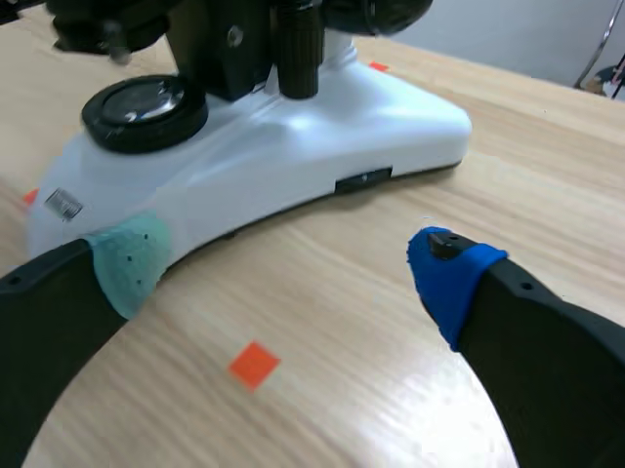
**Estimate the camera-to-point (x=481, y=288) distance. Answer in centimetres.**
9.2 centimetres

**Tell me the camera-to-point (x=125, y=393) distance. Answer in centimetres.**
18.7 centimetres

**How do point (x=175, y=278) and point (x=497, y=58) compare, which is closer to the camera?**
point (x=175, y=278)

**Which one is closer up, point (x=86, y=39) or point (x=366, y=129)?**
point (x=86, y=39)

